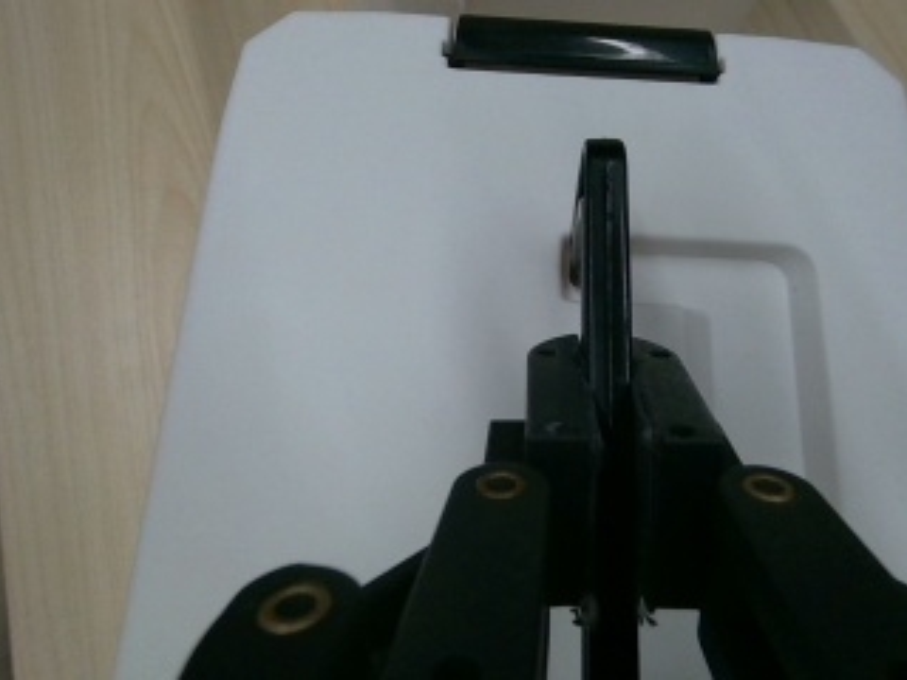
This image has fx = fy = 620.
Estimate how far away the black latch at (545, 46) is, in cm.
14.6
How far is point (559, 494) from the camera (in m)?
0.075
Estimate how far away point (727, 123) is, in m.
0.144
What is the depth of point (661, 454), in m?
0.072
